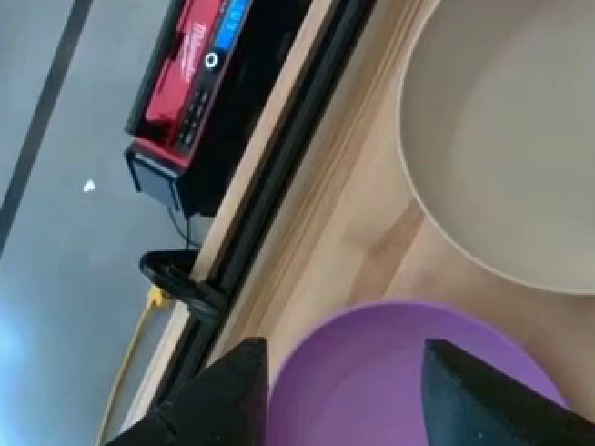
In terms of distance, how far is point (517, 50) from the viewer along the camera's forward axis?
34.9 cm

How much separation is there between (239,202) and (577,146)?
0.707ft

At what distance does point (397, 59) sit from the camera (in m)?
0.383

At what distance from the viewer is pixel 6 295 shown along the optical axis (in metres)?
1.864

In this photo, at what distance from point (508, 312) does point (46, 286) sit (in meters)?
1.692

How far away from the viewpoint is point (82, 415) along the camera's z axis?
1.691 meters

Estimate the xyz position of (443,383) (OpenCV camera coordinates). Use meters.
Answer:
(0.022, 0.025, 0.089)

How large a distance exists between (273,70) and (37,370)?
1265mm

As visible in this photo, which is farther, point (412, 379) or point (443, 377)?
point (412, 379)

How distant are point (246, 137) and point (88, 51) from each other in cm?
87.4

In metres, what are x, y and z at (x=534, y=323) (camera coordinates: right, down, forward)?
(0.136, 0.058, 0.334)

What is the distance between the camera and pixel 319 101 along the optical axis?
15.64 inches

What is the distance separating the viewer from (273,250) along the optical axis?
0.418m

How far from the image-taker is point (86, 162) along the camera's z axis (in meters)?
1.714

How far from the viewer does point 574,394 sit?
322 millimetres

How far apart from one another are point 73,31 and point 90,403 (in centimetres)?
108.9

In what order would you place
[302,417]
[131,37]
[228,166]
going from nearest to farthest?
[302,417], [228,166], [131,37]

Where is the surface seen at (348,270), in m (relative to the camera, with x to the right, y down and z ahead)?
(0.034, 0.032, 0.390)

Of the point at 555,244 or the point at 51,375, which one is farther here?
the point at 51,375

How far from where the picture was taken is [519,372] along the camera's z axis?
32.0 centimetres

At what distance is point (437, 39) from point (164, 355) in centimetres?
29.1

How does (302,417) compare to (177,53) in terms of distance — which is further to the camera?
(177,53)

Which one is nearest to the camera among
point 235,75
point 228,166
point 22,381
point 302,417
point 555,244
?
point 555,244
